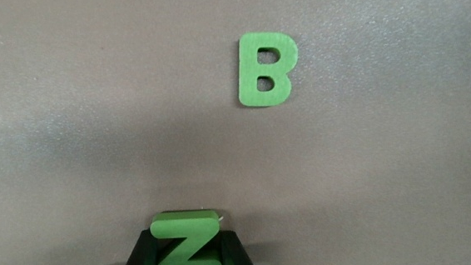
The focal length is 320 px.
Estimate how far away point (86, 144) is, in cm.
15.6
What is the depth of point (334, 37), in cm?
14.1
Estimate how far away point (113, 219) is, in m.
0.159
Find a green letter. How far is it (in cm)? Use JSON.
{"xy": [280, 44], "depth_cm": 13.5}
